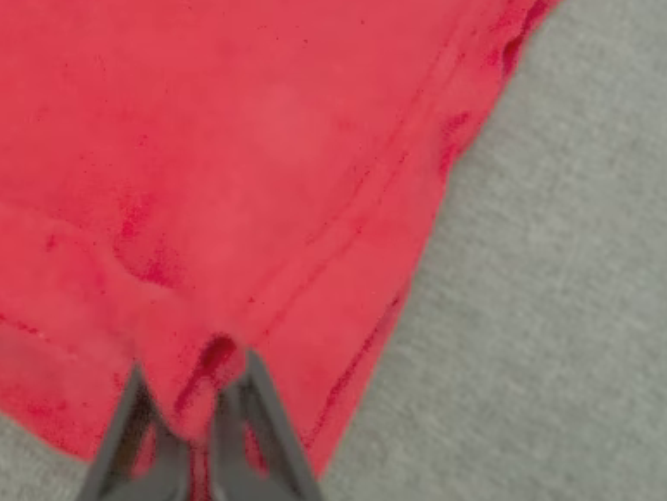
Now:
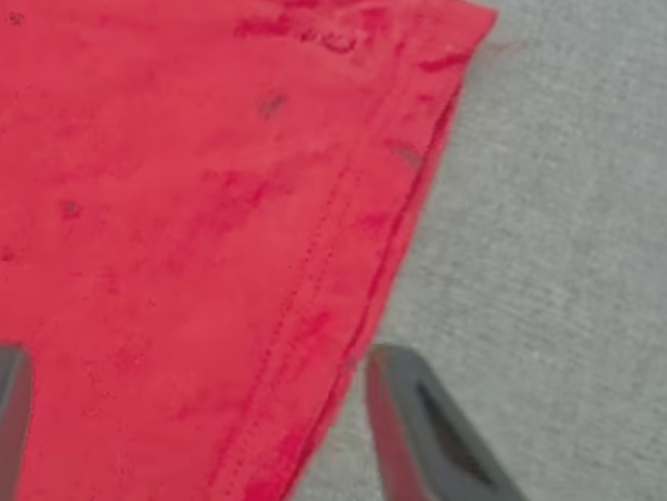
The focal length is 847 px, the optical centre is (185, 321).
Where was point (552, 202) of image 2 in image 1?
out of view
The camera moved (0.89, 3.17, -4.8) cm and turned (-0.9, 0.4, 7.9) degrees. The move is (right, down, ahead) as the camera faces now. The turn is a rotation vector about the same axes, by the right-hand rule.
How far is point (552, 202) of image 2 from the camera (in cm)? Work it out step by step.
Match in image 1: out of view, so can't triangulate
Estimated depth ≈ 22.6 cm
